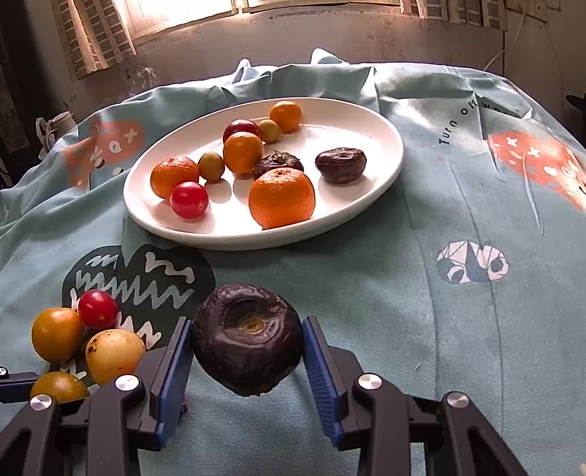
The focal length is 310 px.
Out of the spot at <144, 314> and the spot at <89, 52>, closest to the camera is the spot at <144, 314>.
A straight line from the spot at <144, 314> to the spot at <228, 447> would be 4.0 inches long.
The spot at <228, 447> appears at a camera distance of 4.7 inches.
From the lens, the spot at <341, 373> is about 3.4 inches away.
